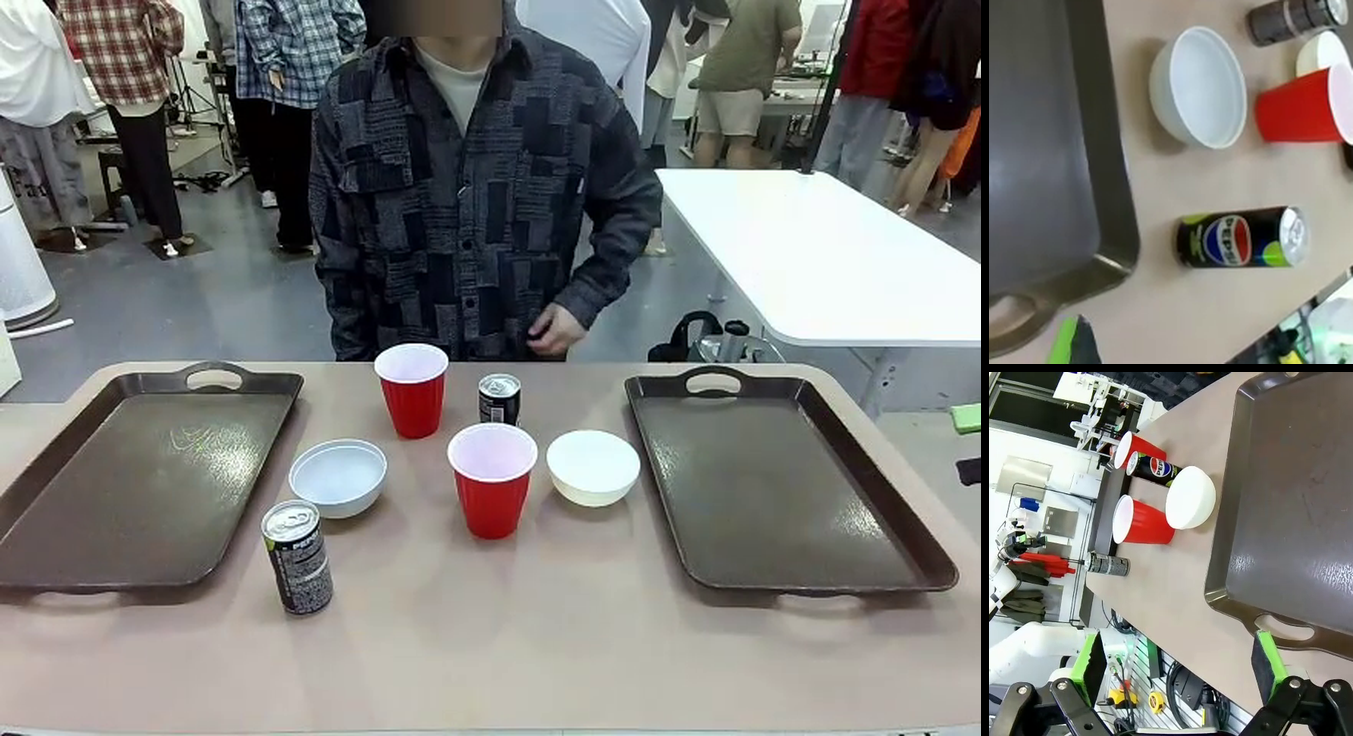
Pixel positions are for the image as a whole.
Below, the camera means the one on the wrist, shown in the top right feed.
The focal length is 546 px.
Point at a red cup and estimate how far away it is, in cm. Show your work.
Location: (1305, 109)
Edges: (1300, 76), (1319, 142)
Size in pixels = √((1319 − 1300)² + (142 − 76)²) = 69 px
Physical size ≈ 8.5 cm
Depth = focal length × physical size / size in pixels = 546 × 8.5 / 69 = 67.3 cm
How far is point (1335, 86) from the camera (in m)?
0.640
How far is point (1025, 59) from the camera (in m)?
0.424
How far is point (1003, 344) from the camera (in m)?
0.329
